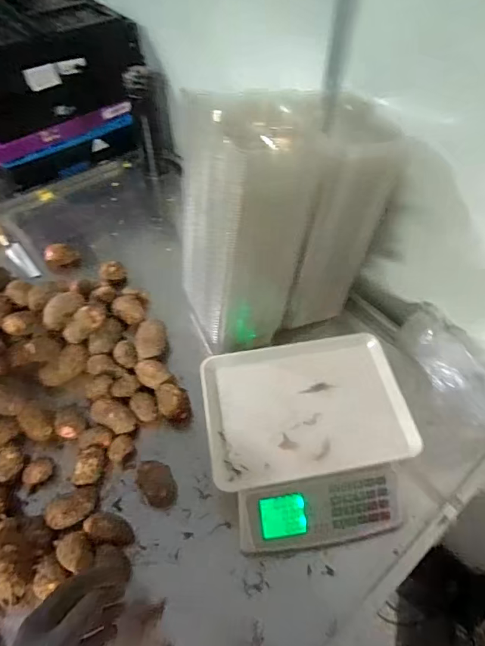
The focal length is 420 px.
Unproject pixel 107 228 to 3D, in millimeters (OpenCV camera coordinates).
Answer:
(-360, -251, 1166)

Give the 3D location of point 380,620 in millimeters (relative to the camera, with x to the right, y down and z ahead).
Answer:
(374, 806, 1113)

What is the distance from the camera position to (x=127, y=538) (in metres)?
0.572

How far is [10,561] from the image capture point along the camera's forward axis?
1.652 feet

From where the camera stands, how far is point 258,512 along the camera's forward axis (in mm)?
549

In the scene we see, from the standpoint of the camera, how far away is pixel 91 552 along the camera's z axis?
1.775 feet

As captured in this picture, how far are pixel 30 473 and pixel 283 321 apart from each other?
1.475ft

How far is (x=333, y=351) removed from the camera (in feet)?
2.123

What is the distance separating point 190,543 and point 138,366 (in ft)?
0.936

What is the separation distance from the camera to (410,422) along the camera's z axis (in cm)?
57.7

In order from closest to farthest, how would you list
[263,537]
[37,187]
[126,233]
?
1. [263,537]
2. [37,187]
3. [126,233]

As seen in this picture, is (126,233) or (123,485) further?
(126,233)

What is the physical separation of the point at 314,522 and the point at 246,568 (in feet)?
0.358

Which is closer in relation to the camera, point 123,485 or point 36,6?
point 123,485

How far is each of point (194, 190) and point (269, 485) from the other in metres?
0.415

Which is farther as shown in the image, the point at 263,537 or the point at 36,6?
the point at 36,6

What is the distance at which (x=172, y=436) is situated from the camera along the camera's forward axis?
26.12 inches

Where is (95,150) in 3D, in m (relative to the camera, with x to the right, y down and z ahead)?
(-0.363, -0.427, 1.087)

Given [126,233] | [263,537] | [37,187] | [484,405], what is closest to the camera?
[263,537]

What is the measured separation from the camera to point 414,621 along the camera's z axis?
111.7 centimetres

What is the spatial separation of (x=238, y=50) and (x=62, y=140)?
46.5cm

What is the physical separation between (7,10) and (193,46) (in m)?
0.486

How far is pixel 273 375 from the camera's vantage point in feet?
2.084
